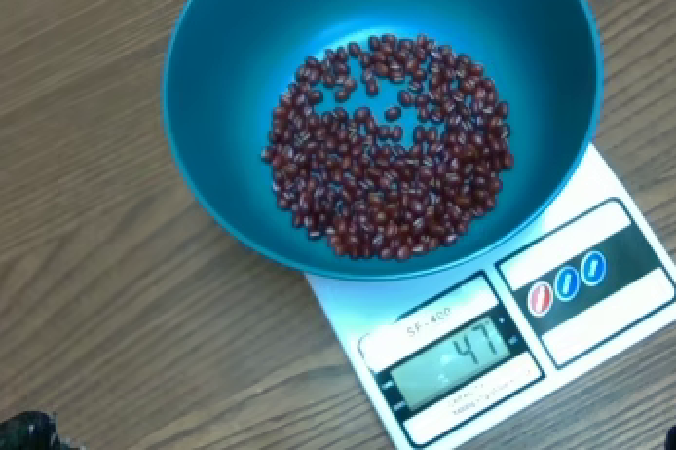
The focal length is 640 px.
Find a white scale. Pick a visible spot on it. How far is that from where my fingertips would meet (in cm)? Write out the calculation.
Where the fingertips would meet: at (366, 449), depth ≈ 9.5 cm
White scale: at (468, 339), depth ≈ 28.9 cm
Forward = object depth - fingertip depth = 28.9 - 9.5 = 19.4 cm
Right of the fingertips ≈ 4.5 cm
Down from the fingertips ≈ 1.8 cm
Distance = √(forward² + right² + down²) = √(19.4² + 4.5² + 1.8²) = 20.0 cm
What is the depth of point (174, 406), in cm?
30.9
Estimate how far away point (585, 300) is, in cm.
28.9
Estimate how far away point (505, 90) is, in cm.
29.7
